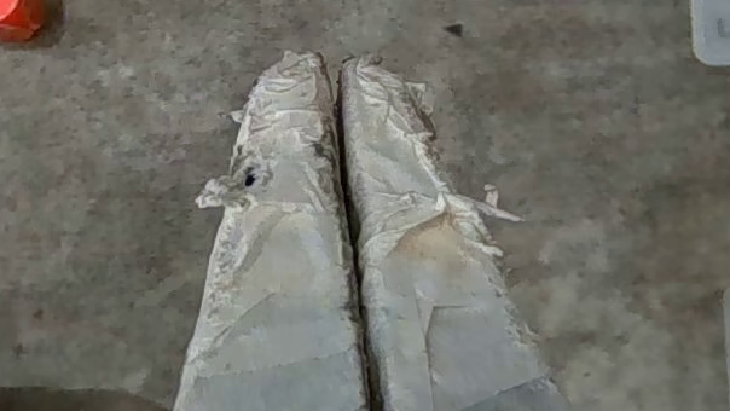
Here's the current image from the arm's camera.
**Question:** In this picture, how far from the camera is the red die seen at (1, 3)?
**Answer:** About 0.568 meters.

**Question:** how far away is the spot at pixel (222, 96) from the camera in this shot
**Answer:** Looks like 0.626 meters.

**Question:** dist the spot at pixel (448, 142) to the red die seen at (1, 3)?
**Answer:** About 0.368 meters.

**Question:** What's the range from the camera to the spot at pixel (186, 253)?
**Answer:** About 0.618 meters from the camera.

